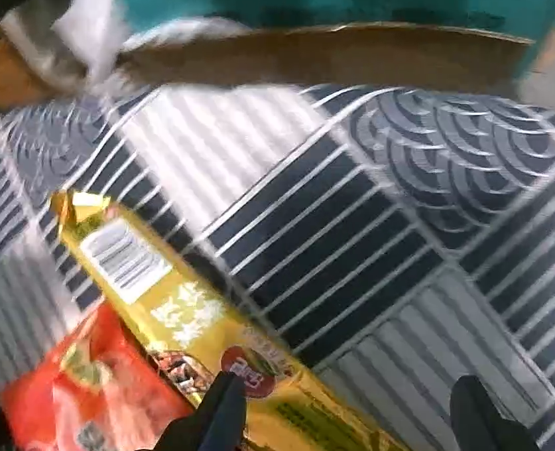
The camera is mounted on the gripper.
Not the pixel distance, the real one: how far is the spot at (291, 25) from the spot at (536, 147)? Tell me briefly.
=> Just about 0.213 metres.
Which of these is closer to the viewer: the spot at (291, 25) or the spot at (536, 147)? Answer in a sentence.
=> That's the spot at (536, 147).
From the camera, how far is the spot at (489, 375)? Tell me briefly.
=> Close to 0.140 metres.
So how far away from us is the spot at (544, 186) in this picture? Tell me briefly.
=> 0.146 metres or so.
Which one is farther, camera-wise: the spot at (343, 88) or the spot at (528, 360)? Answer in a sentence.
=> I think the spot at (343, 88).
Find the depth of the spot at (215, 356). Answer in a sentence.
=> I'd estimate 0.128 metres.
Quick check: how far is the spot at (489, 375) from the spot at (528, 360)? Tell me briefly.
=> Close to 0.019 metres.
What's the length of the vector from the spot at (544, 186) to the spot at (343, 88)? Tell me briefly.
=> 0.096 metres or so.
